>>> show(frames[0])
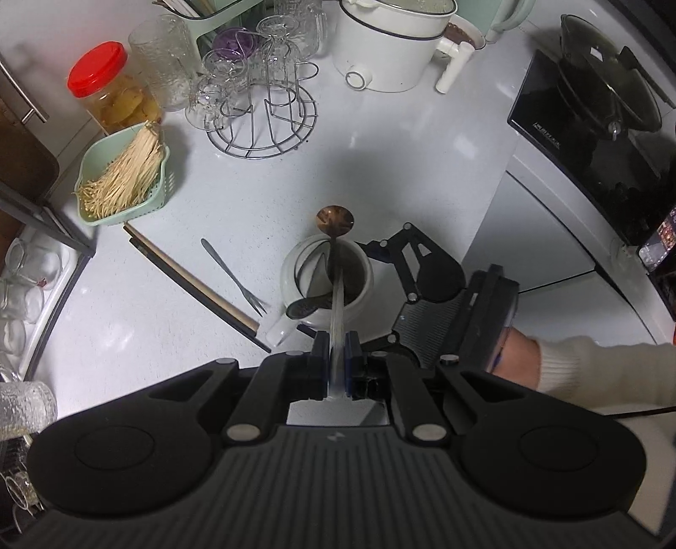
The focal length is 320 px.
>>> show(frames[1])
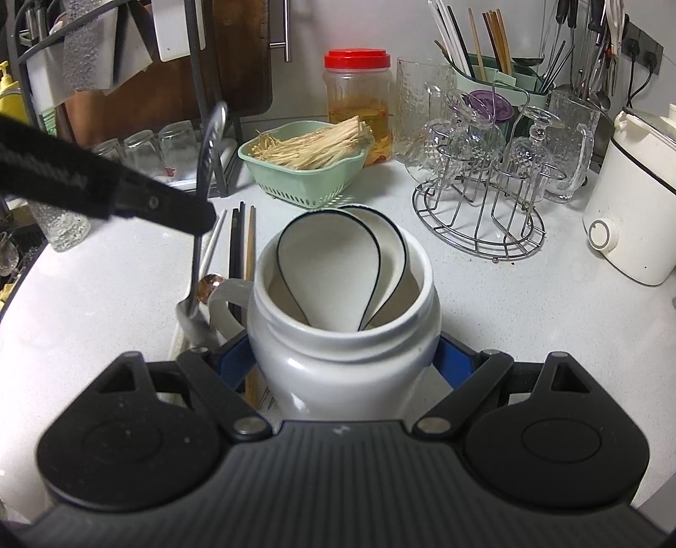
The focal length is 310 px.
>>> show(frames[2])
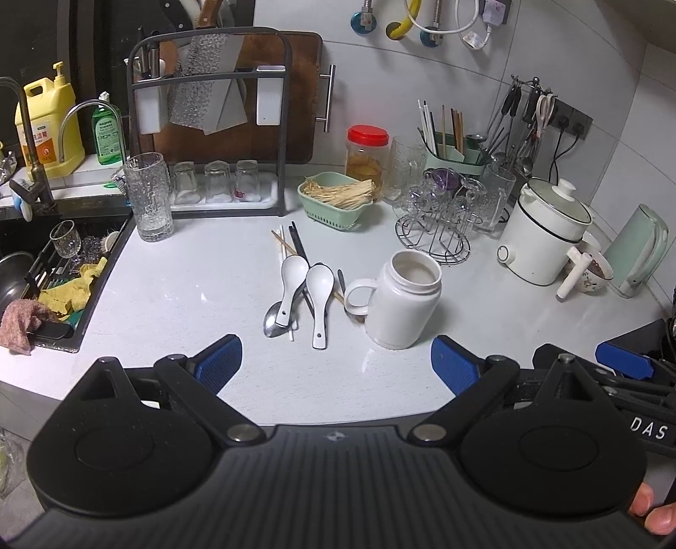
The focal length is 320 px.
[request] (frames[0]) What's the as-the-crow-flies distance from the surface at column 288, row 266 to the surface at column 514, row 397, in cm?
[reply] 21.8
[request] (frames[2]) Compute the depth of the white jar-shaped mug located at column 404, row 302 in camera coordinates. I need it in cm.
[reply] 38.3
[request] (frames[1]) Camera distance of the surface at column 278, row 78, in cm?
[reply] 43.4
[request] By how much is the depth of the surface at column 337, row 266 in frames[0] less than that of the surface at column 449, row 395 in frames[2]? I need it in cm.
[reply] 13.1
